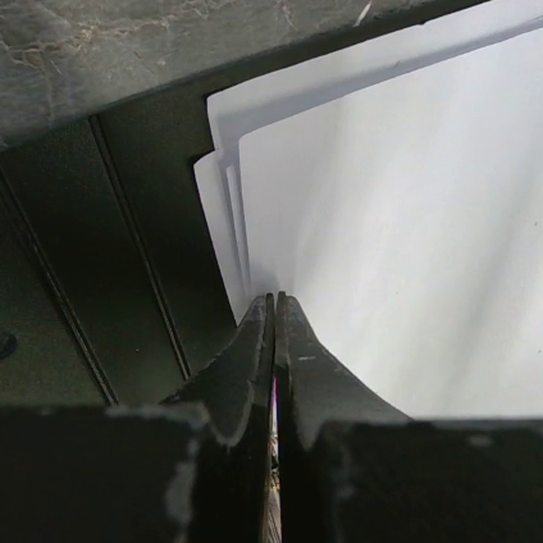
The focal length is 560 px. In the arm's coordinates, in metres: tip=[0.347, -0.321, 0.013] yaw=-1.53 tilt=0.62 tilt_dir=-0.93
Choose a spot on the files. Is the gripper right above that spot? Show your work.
Files: at (473, 223)
Spot straight below the gripper: (265, 297)
Error right in the image ≈ 0.080 m
Error up in the image ≈ 0.000 m
Image right, in the arm's axes = (cos(yaw), sin(yaw)) = (cos(-1.53), sin(-1.53)) = (0.041, -0.999)
Image up, in the arm's axes = (-sin(yaw), cos(yaw)) = (0.999, 0.041)
Move = error right * image right + error up * image up = 0.080 * (0.041, -0.999) + 0.000 * (0.999, 0.041) = (0.003, -0.080) m
Target = tip + move = (0.347, -0.321) + (0.003, -0.080) = (0.350, -0.401) m
Distance to move = sqrt(0.003^2 + (-0.080)^2) = 0.080 m
Lined up (within 0.02 m)? 0.080 >= 0.02, so no
